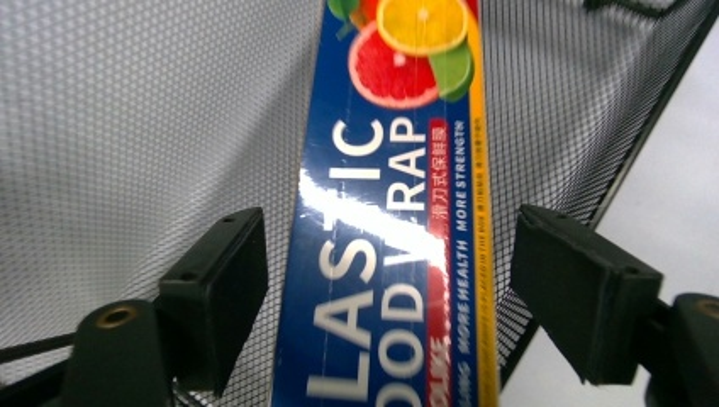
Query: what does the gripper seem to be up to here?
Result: it looks like it's lining up to grab the box of food wrap, or has just let it go.
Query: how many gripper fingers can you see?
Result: two
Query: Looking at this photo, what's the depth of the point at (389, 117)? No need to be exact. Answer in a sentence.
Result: I'd estimate 10 centimeters.
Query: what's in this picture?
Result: a blue box of plastic food wrap with citrus fruit printed on it sits between two black gripper fingers, with grey mesh fabric behind it.
